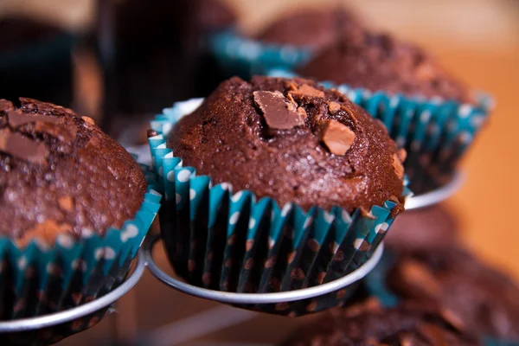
Q1. i need the depth for the spot at <116, 244>
I need it in cm.
A1. 20.4 cm.

Q2. Let me know the depth of the polka dot cupcake liner at <253, 231>. I need it in cm.
A2. 21.4 cm.

Q3. Along the viewing direction, how far away is the metal stand rim at <257, 296> (cm)?
A3. 21.9 cm.

